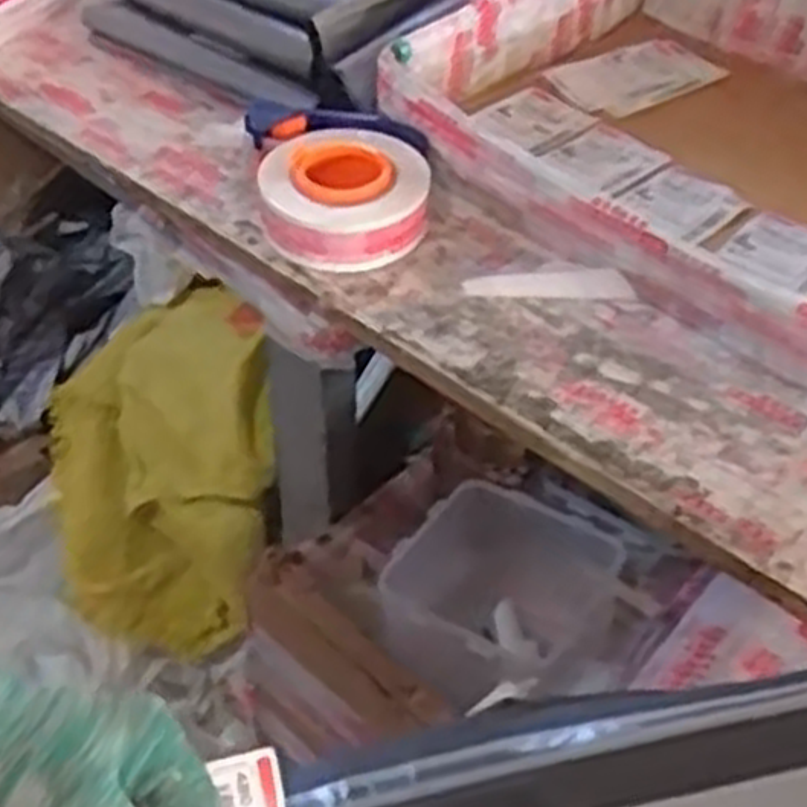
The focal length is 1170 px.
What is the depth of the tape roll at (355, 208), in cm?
93.1
